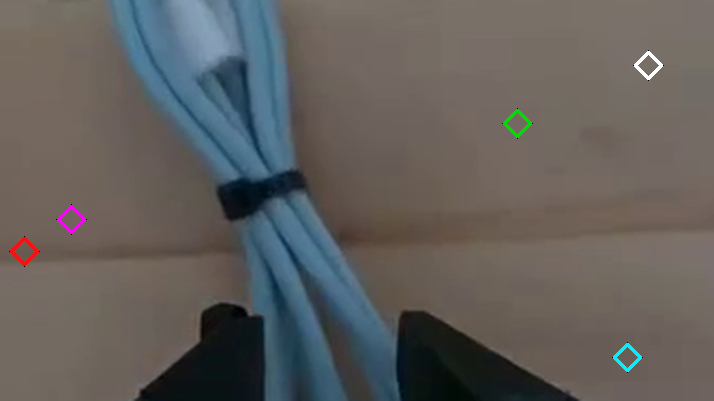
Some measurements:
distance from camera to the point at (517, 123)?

0.130 m.

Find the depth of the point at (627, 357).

Close to 0.131 m.

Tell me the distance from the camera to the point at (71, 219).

Approximately 0.132 m.

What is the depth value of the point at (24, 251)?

About 0.132 m.

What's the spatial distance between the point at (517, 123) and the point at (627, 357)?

The distance is about 0.047 m.

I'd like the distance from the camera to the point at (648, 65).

Estimated at 0.129 m.

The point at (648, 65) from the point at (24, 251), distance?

Just about 0.122 m.

